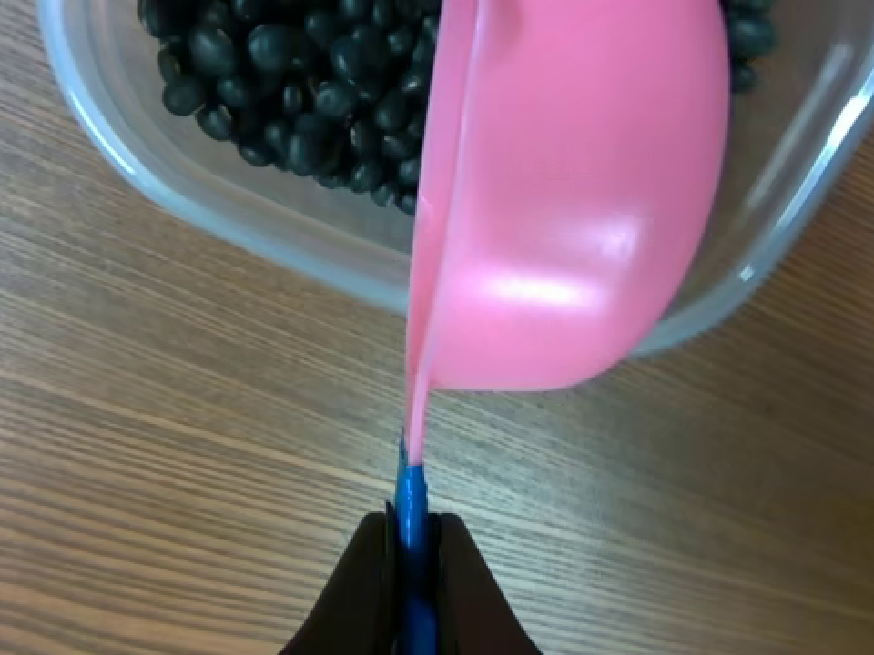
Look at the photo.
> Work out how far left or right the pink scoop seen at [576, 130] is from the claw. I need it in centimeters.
Right by 2.2 cm
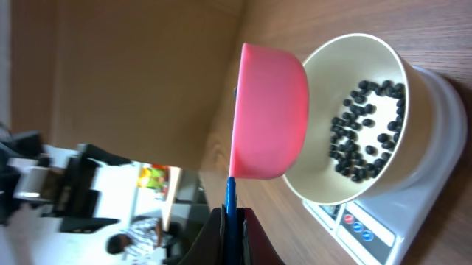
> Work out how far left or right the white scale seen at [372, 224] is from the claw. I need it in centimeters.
Right by 14.8 cm
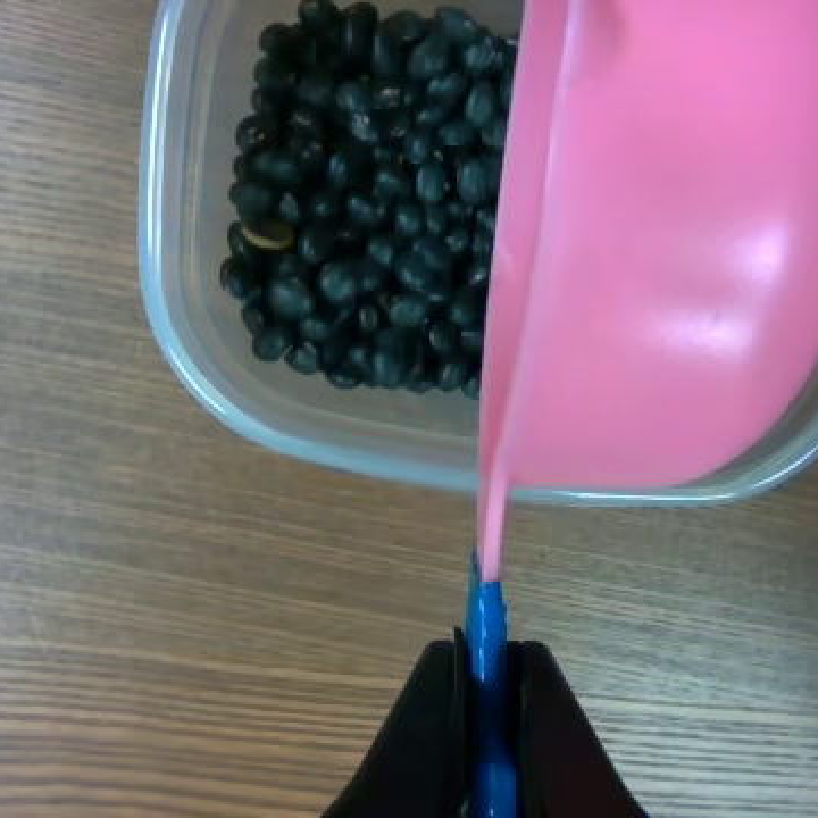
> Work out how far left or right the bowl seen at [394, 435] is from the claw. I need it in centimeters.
Left by 2.2 cm
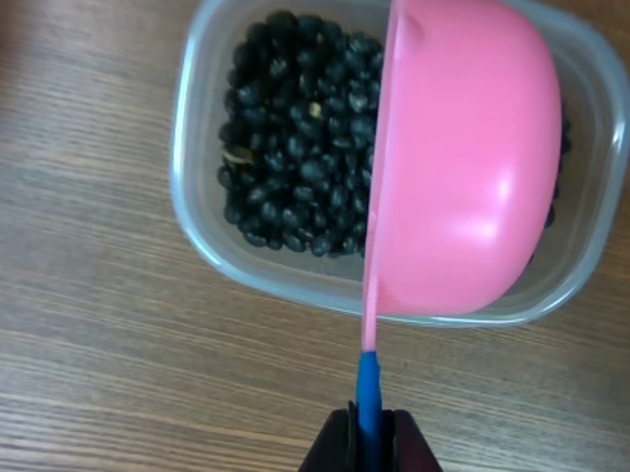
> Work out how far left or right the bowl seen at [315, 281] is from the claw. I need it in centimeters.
Left by 2.2 cm
